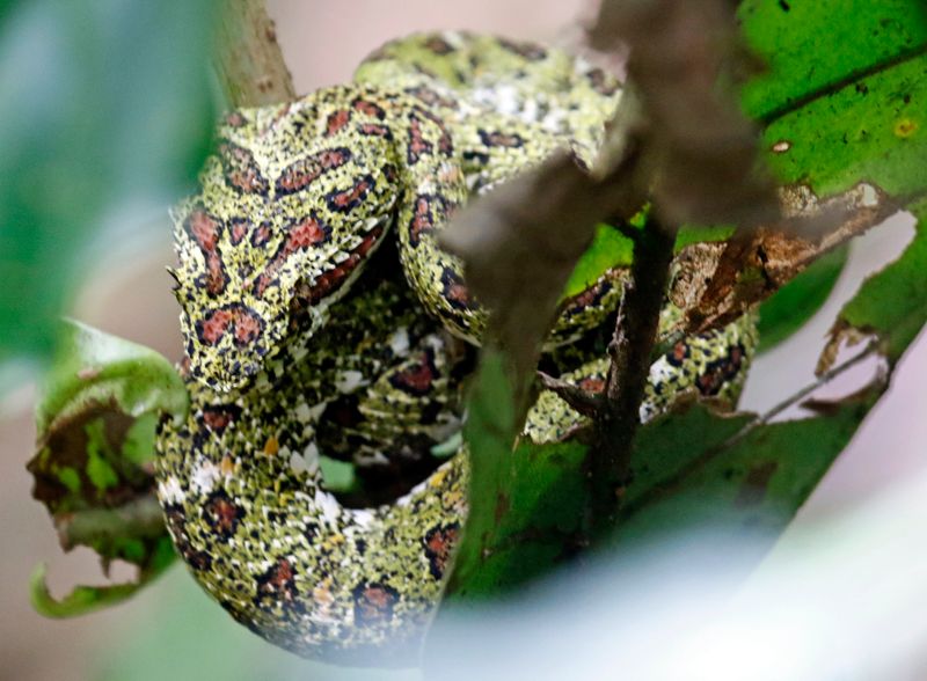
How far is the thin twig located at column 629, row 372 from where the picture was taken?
21.1 cm
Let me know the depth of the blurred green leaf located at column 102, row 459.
28.2 cm
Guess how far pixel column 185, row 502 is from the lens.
27.4 cm
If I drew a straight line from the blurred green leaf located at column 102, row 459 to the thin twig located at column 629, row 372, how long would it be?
10.9 cm
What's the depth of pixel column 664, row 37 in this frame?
17.4 cm
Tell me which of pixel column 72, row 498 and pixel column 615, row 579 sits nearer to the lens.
pixel column 615, row 579
